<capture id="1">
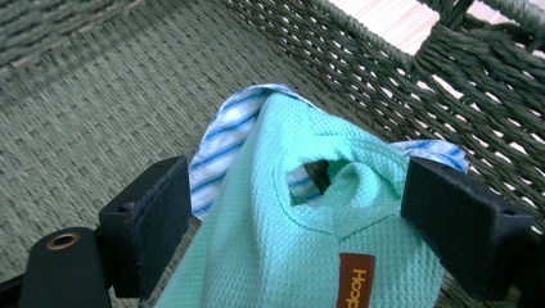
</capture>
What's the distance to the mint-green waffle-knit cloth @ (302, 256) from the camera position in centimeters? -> 11.2 cm
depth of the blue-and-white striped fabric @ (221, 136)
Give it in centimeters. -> 17.5 cm
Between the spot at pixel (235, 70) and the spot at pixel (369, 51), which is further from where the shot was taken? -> The spot at pixel (235, 70)
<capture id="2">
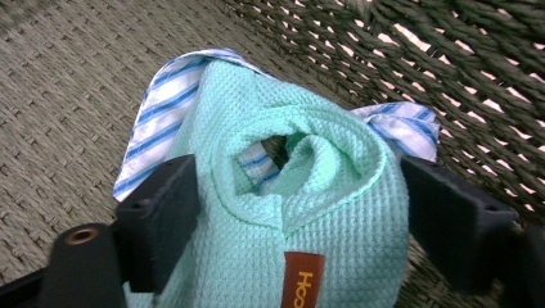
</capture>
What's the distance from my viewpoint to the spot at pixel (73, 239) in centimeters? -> 6.2 cm
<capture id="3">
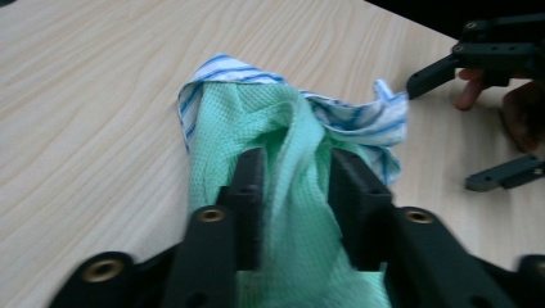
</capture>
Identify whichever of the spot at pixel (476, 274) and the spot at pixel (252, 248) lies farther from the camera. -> The spot at pixel (252, 248)
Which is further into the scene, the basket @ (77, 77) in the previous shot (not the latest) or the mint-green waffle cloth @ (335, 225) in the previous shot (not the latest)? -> The basket
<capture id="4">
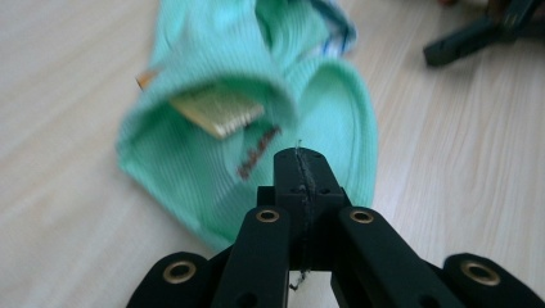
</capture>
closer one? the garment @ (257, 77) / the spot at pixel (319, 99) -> The garment @ (257, 77)
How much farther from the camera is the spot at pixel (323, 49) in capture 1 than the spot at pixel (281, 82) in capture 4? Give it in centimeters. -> 7.9 cm
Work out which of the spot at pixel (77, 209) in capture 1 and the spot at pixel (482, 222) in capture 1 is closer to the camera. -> The spot at pixel (482, 222) in capture 1
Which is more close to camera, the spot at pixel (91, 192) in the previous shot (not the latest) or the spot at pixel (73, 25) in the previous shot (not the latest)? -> The spot at pixel (91, 192) in the previous shot (not the latest)
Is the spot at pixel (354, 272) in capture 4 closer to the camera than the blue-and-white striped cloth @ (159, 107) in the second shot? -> Yes
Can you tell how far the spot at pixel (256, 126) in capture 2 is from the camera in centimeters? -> 12.1 cm
